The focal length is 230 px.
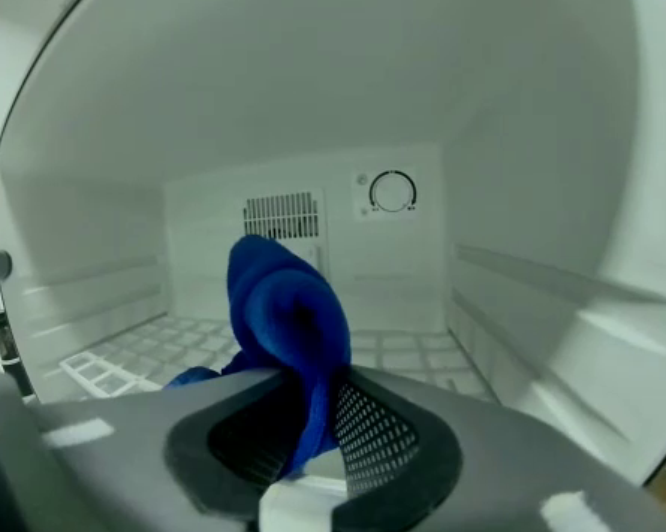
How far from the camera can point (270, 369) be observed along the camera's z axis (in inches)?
3.71

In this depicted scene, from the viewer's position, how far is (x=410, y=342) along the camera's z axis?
0.21 metres

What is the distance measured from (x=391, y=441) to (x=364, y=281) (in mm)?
174

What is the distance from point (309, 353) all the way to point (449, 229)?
0.566 feet

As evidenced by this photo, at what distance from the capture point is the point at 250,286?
0.10m

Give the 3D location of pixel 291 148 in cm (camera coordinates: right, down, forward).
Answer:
(-4.1, -11.6, 20.4)

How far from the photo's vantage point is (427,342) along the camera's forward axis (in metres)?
0.20

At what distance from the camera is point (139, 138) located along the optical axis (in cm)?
12.4

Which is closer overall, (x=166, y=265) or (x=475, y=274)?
(x=475, y=274)

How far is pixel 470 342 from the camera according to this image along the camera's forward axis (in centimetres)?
15.5

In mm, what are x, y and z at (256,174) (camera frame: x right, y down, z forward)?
(-85, -103, 232)

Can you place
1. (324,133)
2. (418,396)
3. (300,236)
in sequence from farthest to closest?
1. (300,236)
2. (324,133)
3. (418,396)

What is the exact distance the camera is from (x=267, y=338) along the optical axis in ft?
0.31

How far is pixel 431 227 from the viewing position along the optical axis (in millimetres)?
211

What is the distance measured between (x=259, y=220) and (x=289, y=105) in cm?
13.9

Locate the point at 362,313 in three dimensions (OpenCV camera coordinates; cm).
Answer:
(3.2, 5.1, 24.0)

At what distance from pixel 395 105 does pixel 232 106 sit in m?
0.11

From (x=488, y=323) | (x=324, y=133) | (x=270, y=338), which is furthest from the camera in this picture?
(x=324, y=133)

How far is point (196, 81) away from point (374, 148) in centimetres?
16.5

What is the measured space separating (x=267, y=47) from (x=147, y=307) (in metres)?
0.31

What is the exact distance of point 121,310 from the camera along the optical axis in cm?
20.1

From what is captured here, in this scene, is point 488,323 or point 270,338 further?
point 488,323

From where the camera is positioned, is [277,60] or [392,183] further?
[392,183]
